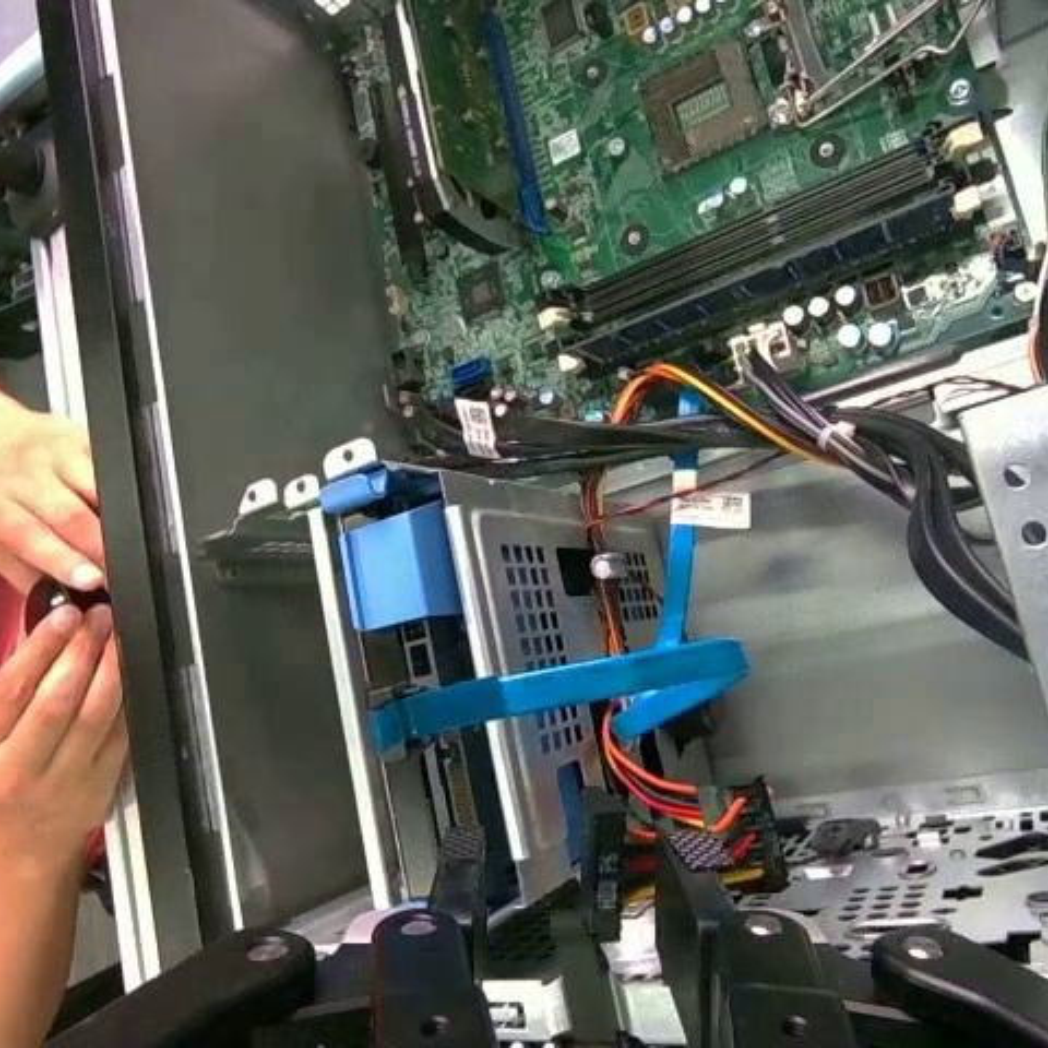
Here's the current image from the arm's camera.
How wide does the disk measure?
approx. 2.8 cm
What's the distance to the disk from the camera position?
approx. 21.5 cm
